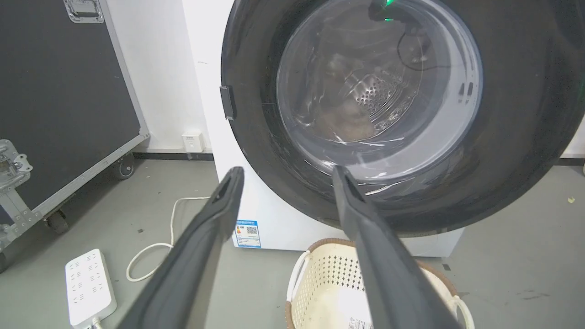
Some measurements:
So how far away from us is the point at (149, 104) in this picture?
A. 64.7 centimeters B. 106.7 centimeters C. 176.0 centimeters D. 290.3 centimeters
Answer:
B
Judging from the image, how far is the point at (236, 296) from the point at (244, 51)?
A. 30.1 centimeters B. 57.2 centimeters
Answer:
B
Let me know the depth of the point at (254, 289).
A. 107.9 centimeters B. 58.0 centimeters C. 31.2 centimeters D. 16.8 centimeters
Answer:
B
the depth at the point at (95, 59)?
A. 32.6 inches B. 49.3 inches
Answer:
A
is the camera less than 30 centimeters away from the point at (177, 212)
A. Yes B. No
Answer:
B
